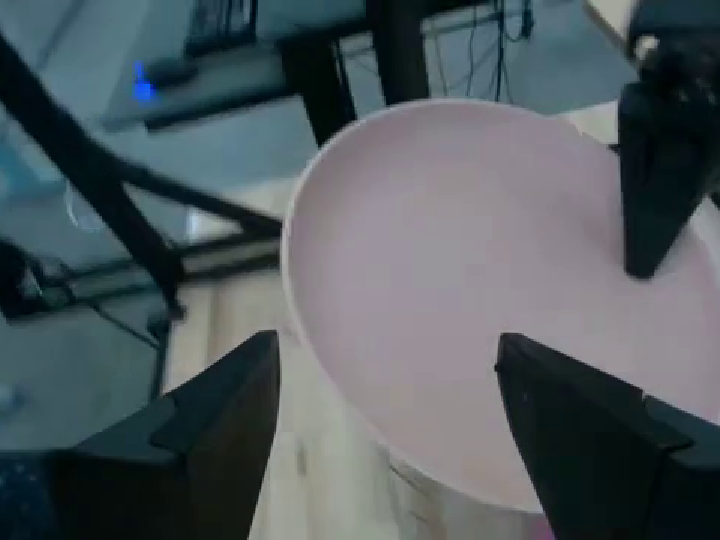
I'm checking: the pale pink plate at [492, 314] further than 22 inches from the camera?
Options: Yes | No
No
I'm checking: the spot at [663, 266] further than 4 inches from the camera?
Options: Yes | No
Yes
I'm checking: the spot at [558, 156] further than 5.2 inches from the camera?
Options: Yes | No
Yes
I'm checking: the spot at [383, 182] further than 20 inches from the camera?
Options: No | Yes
No
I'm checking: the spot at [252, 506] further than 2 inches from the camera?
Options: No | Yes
Yes
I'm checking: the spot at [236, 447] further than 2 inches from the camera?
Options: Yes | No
Yes
